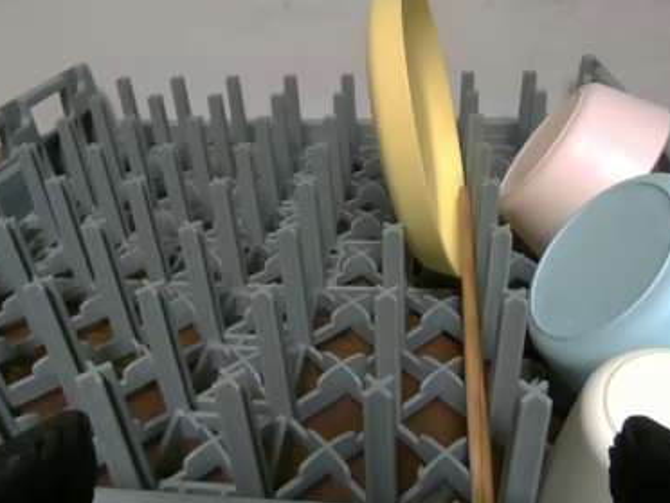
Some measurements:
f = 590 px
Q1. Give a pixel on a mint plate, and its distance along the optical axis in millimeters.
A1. No mint plate visible.

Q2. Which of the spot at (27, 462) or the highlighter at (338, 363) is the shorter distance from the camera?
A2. Not in the image.

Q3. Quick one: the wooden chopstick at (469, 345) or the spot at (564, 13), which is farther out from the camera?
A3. spot at (564, 13)

